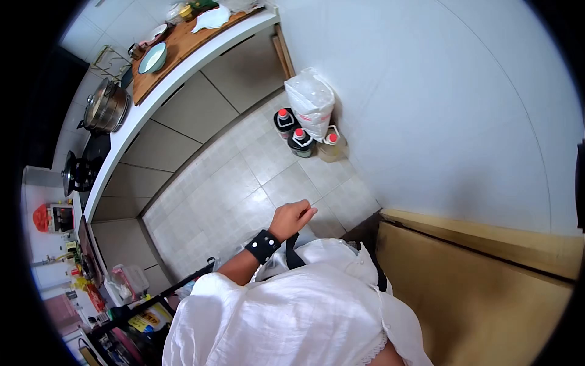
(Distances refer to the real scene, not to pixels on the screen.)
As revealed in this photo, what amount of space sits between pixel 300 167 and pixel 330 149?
314 mm

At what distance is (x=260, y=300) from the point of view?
17.6cm

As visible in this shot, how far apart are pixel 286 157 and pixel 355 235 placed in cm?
74.0

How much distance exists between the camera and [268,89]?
1.297 meters

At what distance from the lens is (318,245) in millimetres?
381

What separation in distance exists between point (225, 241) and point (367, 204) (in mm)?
1098

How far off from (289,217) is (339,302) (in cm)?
23.1

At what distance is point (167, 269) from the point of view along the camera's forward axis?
4.183ft

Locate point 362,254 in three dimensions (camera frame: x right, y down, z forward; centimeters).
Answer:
(11.2, 13.7, 34.9)

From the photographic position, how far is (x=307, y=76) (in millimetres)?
756

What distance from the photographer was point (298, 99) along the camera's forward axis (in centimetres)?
78.4

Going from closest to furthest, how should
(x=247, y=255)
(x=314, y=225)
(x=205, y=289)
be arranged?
(x=205, y=289), (x=247, y=255), (x=314, y=225)

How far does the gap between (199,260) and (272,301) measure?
1.480 m

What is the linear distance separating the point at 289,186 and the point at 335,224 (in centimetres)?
42.4

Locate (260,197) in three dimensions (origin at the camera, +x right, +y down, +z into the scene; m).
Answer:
(-0.331, 0.075, 1.316)

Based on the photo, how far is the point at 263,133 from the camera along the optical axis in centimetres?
133.0

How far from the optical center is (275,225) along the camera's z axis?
0.393m

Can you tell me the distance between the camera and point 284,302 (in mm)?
175

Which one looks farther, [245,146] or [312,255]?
[245,146]

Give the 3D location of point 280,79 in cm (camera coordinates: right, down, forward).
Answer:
(-20.2, -84.3, 129.4)

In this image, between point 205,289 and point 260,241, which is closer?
point 205,289

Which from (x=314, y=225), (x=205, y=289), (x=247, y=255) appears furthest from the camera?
(x=314, y=225)

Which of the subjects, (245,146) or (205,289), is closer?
(205,289)
